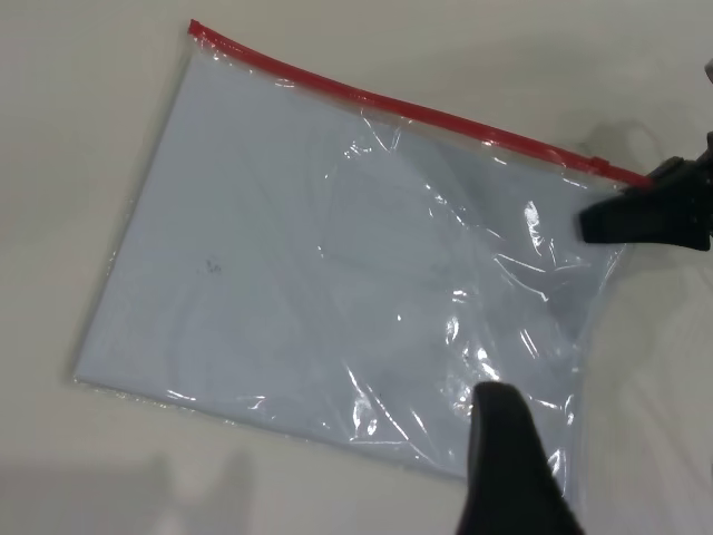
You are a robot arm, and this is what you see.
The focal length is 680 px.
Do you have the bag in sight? Yes
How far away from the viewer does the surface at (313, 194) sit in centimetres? ~41.9 cm
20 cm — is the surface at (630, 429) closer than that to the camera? No
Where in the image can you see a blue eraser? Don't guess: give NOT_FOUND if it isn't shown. NOT_FOUND
